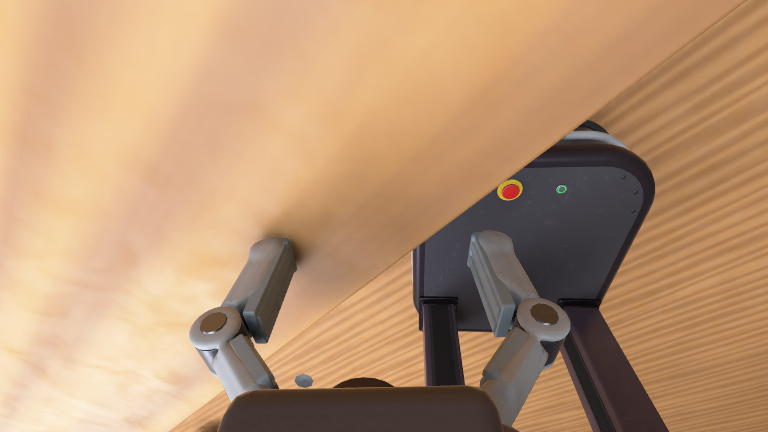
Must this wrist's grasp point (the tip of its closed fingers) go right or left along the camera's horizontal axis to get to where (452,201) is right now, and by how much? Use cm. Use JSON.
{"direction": "right", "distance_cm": 2.3}

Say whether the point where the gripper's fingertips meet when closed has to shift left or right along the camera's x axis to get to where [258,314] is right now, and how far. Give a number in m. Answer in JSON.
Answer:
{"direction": "left", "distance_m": 0.035}

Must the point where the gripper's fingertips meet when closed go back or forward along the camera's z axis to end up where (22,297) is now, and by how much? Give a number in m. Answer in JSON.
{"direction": "forward", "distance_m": 0.031}

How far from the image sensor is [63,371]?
192 mm

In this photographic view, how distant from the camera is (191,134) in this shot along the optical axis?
0.095 m

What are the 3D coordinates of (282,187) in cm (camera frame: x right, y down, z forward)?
(-3.3, -0.9, 10.4)

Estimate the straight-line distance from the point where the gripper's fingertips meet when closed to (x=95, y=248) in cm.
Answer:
11.4

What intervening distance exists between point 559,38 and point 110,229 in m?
0.158

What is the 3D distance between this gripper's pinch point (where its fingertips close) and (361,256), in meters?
0.007

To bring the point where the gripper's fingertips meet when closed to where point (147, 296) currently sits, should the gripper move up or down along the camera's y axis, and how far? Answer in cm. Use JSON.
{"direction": "down", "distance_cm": 2.3}

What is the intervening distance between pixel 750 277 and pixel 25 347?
1.693m

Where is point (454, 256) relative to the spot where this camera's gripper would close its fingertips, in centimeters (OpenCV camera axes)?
(16.6, 8.1, 62.5)

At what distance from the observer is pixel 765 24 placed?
0.667 meters

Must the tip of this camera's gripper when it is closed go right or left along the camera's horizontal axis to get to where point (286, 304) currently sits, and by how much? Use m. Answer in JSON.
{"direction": "left", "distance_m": 0.041}

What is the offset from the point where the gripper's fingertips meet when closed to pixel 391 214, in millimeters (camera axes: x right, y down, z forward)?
(4, -14, -12)

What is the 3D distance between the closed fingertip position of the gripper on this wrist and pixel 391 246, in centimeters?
0.6

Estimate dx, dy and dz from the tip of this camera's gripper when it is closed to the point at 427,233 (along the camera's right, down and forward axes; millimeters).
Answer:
(17, -7, -8)

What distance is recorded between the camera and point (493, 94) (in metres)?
0.083

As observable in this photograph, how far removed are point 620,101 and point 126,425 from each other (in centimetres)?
103.1

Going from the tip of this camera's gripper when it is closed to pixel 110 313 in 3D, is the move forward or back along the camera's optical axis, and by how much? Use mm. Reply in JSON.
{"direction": "forward", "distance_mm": 33}
